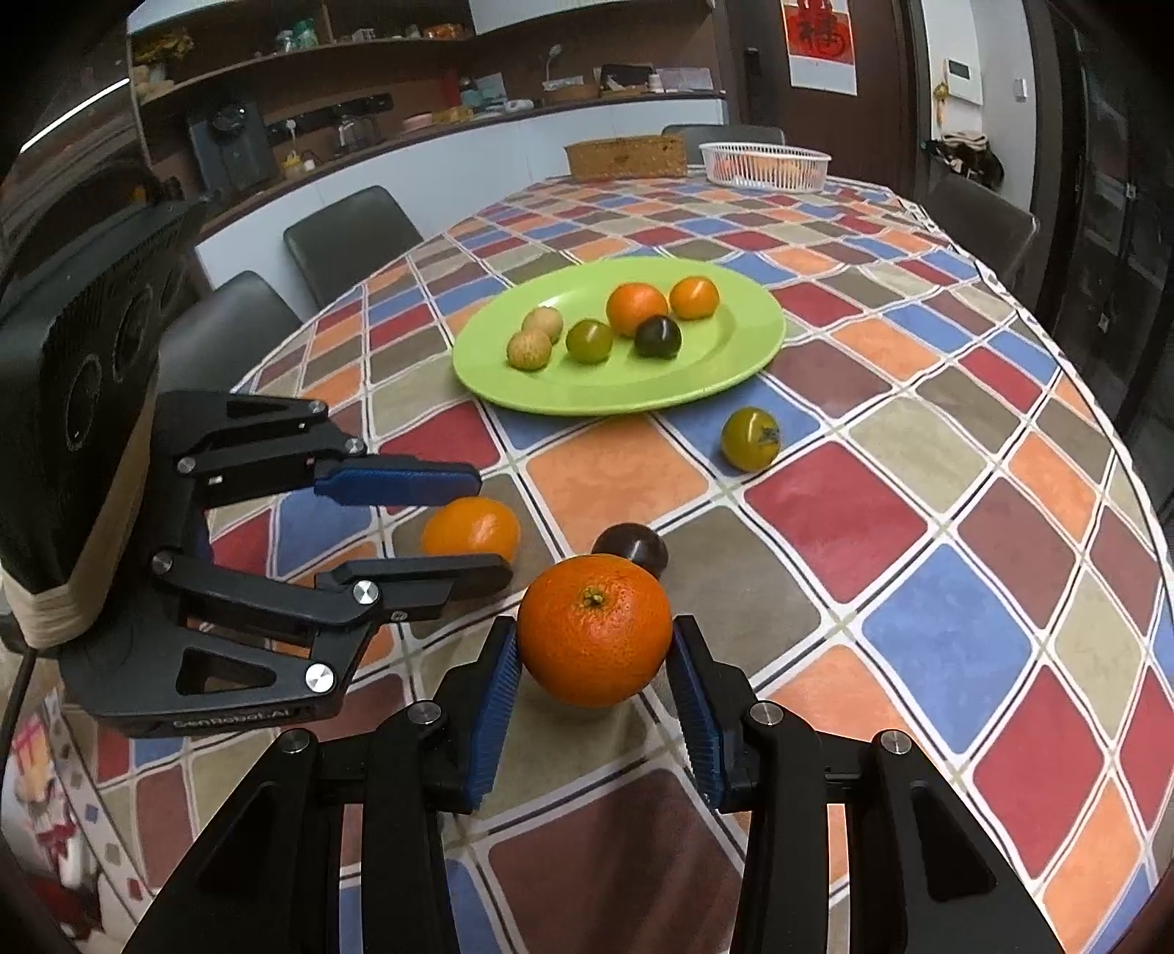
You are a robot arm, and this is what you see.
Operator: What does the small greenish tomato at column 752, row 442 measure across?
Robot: 26 mm.
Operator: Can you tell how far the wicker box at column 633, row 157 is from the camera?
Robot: 737 mm.
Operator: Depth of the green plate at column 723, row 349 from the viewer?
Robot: 245 mm.
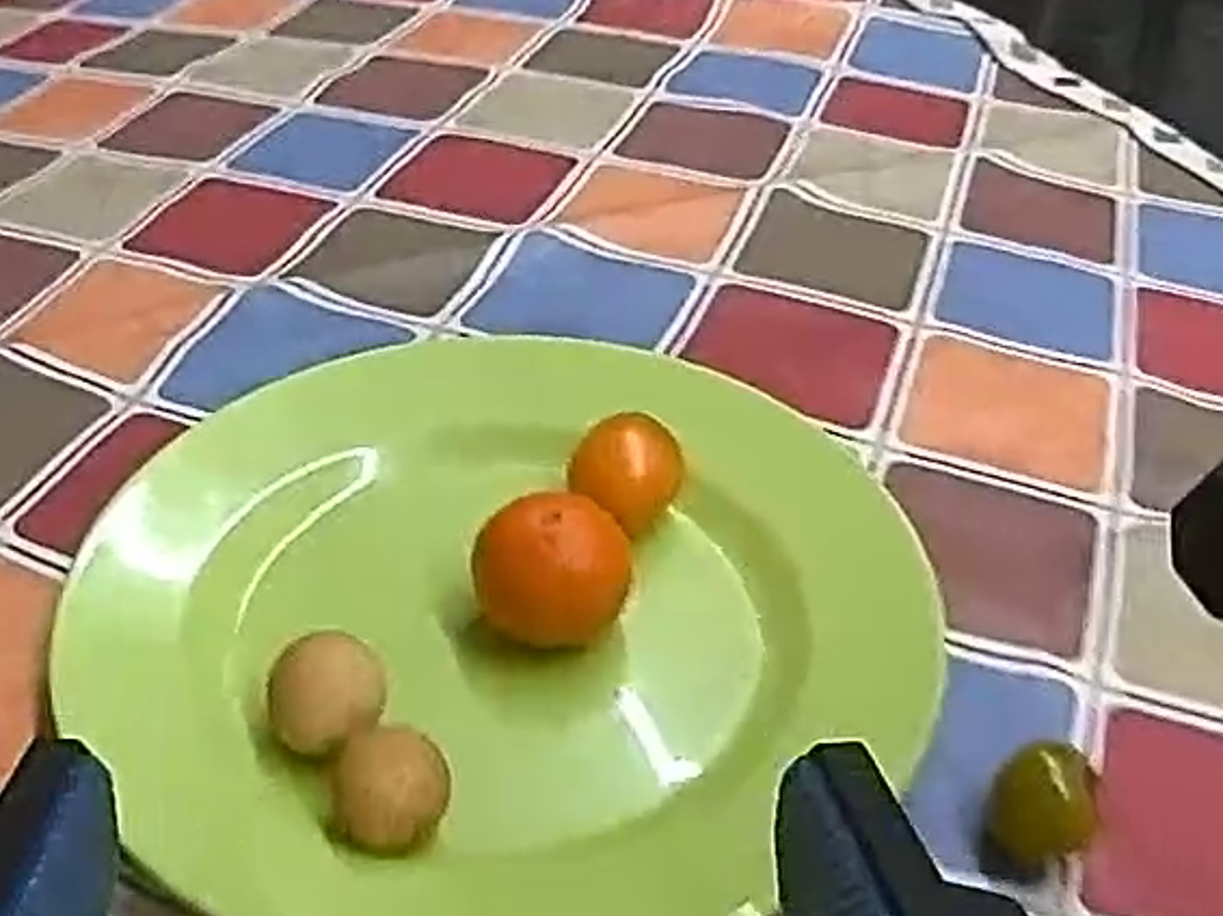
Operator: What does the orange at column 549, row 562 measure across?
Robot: 38 mm.
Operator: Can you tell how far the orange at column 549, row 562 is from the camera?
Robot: 312 mm.
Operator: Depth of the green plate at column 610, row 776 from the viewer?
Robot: 295 mm.
